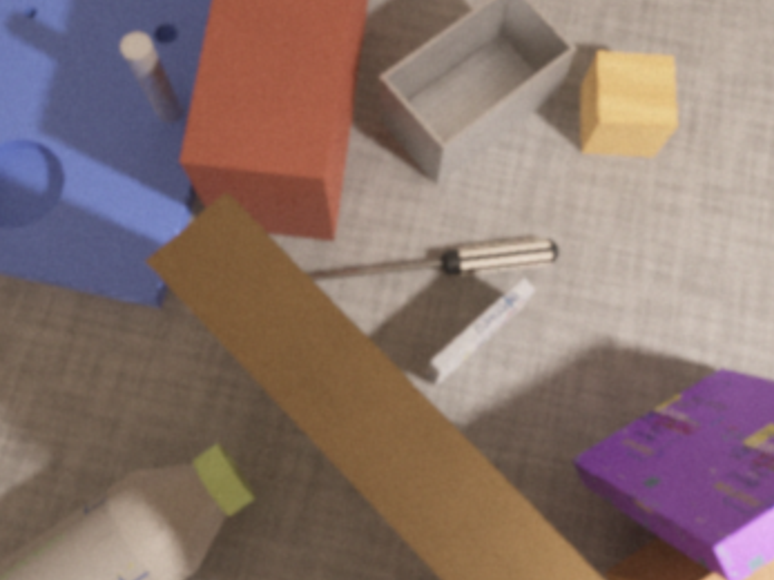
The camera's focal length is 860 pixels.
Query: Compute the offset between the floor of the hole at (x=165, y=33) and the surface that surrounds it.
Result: 0.011 meters
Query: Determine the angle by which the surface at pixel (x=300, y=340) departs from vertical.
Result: 90°
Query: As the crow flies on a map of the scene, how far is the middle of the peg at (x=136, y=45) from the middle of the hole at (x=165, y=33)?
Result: 0.047 meters
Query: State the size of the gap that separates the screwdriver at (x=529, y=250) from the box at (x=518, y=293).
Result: 0.013 meters
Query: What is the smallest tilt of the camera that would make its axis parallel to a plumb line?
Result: 14°
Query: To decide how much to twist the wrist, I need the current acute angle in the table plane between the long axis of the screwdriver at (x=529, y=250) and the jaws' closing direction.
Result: 8°
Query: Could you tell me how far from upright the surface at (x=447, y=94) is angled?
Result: 89°
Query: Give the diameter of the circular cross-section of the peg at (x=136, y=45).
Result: 0.014 meters
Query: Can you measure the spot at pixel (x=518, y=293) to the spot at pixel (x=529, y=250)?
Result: 0.042 meters
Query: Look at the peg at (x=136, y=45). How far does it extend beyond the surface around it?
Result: 0.068 meters
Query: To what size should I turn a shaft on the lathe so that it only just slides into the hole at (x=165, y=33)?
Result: 0.013 meters
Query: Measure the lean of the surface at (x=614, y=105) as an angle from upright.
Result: 90°
